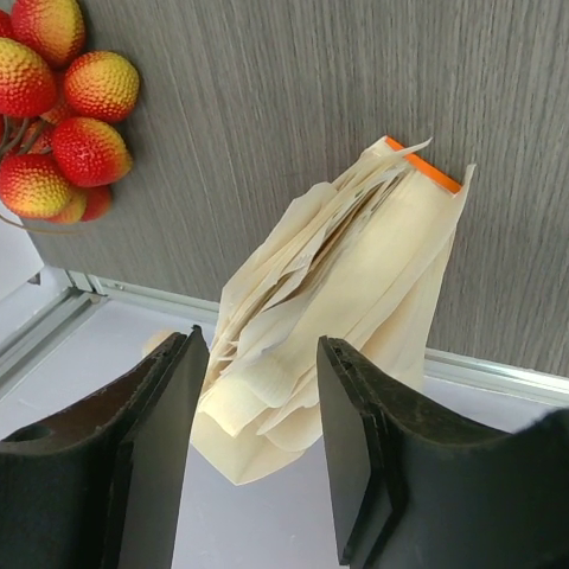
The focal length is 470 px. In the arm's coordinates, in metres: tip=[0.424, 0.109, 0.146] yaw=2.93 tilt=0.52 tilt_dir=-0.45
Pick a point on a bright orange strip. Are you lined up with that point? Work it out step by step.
Bright orange strip: at (415, 160)
Spot straight below the gripper: (283, 310)
Gap right in the image ≈ 0.014 m
Gap up in the image ≈ 0.010 m
Image right, in the arm's axes = (cos(yaw), sin(yaw)) = (cos(2.93), sin(2.93)) = (-0.978, 0.210)
Image up, in the arm's axes = (-sin(yaw), cos(yaw)) = (-0.210, -0.978)
Move = gap right · image right + gap up · image up = 0.014 · (-0.978, 0.210) + 0.010 · (-0.210, -0.978) = (-0.016, -0.007) m
New position = tip + move = (0.424, 0.109) + (-0.016, -0.007) = (0.408, 0.102) m
Distance to move = √((-0.016)² + (-0.007)²) = 0.017 m
Lined up (within 0.02 m)? 0.017 < 0.02, so yes
